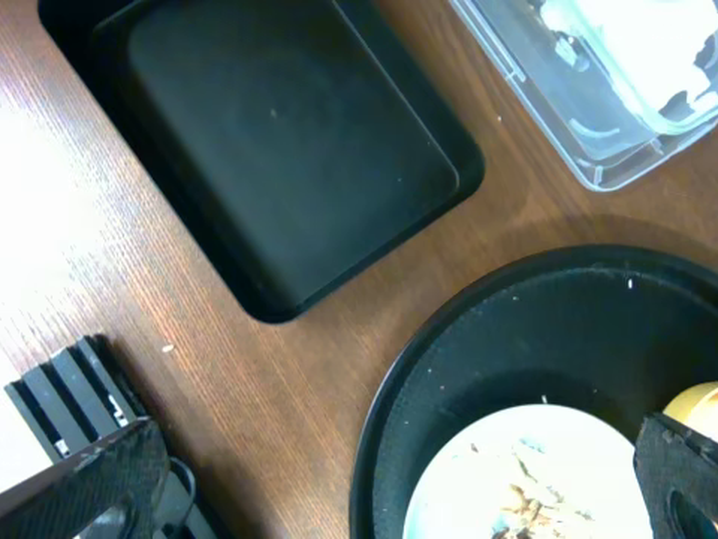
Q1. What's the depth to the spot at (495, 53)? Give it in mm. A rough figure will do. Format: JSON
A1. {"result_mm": 365}

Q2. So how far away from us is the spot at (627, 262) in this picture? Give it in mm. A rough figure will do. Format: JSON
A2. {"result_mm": 345}

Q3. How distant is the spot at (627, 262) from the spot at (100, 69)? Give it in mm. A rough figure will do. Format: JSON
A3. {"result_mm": 413}

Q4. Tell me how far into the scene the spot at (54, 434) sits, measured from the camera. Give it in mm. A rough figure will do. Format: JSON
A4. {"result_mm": 339}

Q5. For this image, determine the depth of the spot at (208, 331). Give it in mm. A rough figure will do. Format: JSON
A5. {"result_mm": 358}

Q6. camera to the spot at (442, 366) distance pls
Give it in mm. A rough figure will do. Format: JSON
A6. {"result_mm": 350}

